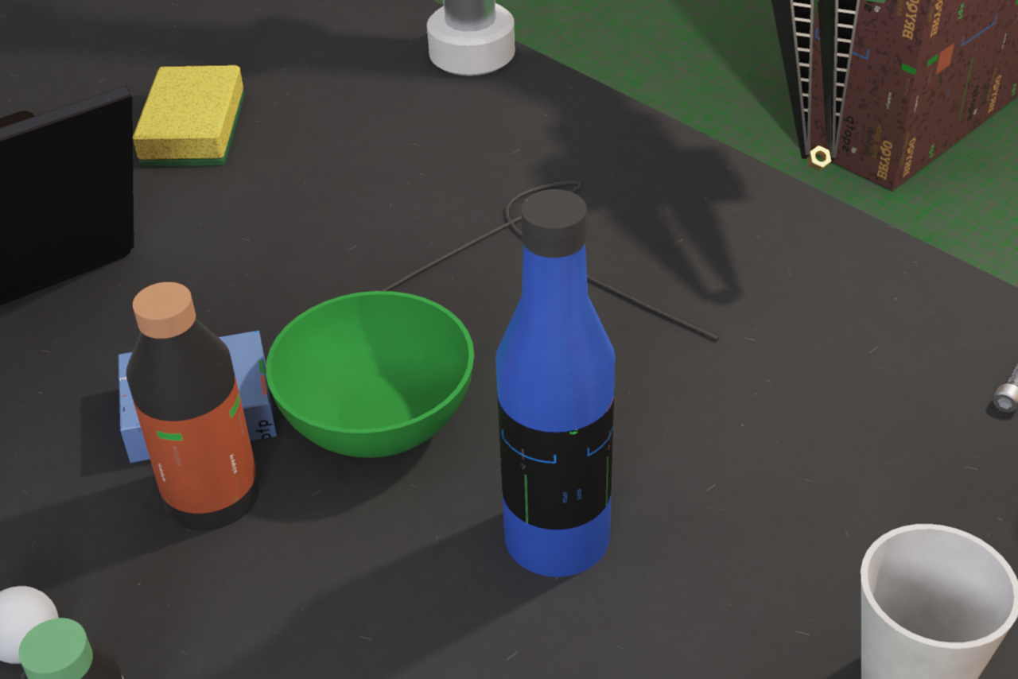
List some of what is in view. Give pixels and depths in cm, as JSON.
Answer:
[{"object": "bottle", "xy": [190, 412], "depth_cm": 74.2}, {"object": "bowl", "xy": [371, 372], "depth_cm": 88.9}]

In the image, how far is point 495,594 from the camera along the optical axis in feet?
2.510

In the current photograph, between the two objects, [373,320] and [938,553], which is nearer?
[938,553]

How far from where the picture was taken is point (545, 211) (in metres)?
0.638

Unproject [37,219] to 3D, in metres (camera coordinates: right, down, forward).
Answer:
(-0.299, -0.076, 0.885)

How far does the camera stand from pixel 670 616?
0.750 meters

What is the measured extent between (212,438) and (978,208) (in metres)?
1.562

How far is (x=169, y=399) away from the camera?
2.410 feet

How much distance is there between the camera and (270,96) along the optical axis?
1.148 m

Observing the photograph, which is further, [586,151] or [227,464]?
[586,151]

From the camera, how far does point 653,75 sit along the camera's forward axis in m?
2.345

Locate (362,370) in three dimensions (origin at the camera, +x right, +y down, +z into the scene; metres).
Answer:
(-0.093, 0.019, 0.889)

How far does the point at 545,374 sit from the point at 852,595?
224mm

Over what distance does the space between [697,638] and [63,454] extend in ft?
1.308

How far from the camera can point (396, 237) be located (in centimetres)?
100.3

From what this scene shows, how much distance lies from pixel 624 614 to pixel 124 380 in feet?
1.114

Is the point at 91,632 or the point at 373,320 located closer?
the point at 91,632

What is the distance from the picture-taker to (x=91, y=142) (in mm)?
840
